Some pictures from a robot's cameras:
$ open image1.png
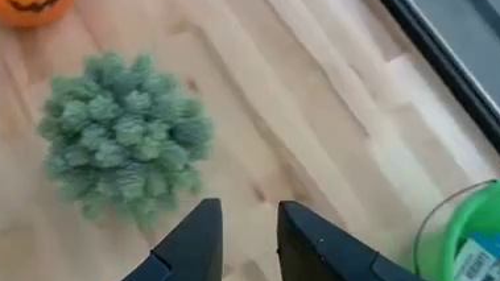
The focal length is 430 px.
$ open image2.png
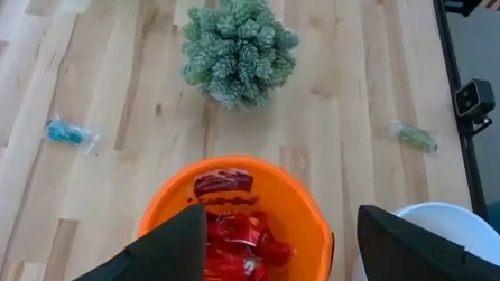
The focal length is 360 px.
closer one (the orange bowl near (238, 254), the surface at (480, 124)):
the orange bowl near (238, 254)
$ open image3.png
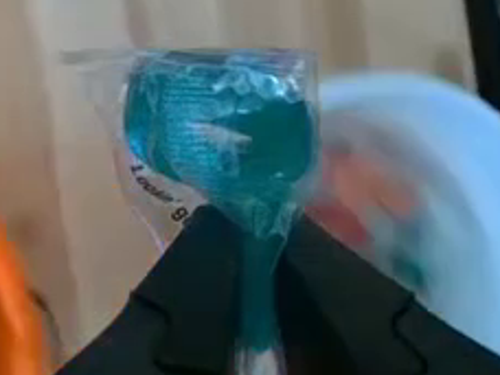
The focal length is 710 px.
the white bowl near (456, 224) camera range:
322 mm
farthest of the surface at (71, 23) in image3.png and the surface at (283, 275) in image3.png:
the surface at (71, 23) in image3.png
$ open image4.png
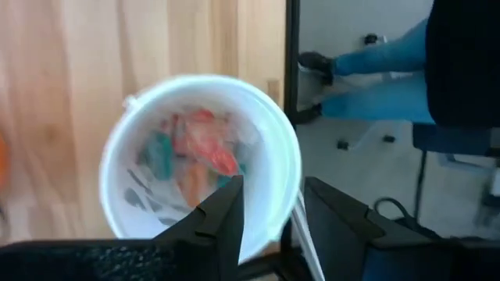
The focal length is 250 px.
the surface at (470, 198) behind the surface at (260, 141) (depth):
1976 mm
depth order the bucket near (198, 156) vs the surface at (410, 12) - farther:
the surface at (410, 12)
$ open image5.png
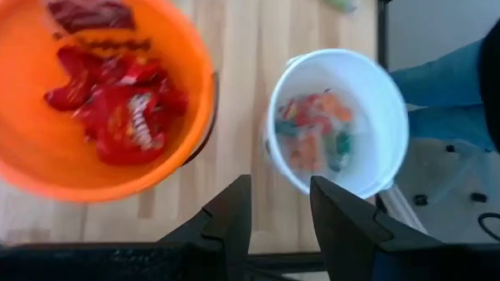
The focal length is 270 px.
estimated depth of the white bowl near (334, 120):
308 mm
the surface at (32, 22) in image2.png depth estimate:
543 mm
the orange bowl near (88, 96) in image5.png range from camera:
260 mm
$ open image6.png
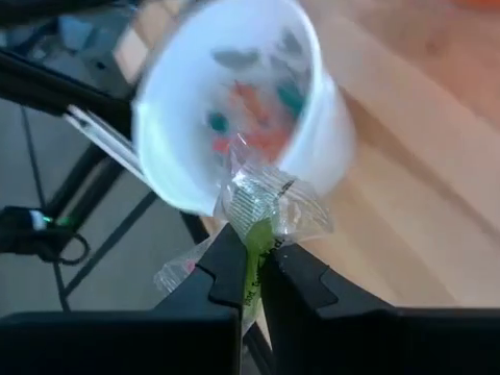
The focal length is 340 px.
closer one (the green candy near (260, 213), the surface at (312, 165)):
the green candy near (260, 213)
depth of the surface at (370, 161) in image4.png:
1579 mm
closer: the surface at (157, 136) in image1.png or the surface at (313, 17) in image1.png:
the surface at (157, 136) in image1.png
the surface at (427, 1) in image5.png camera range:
1486 mm
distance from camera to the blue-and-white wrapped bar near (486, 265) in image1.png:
409 mm
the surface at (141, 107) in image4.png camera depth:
155 mm
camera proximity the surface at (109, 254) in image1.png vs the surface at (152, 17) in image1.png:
the surface at (109, 254) in image1.png
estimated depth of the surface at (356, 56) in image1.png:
543 mm
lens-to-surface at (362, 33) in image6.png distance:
289 mm
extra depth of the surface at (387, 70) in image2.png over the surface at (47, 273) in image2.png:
183 mm
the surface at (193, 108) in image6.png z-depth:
285 mm
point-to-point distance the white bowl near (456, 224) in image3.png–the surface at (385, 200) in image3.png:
34 mm
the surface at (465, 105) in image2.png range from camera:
537 mm
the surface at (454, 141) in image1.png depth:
522 mm
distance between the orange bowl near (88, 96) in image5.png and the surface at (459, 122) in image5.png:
908 mm
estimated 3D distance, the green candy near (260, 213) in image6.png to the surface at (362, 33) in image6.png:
254 mm
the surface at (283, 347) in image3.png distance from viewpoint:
90 mm
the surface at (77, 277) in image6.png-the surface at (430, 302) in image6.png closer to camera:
the surface at (430, 302) in image6.png
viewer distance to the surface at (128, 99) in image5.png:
256 mm
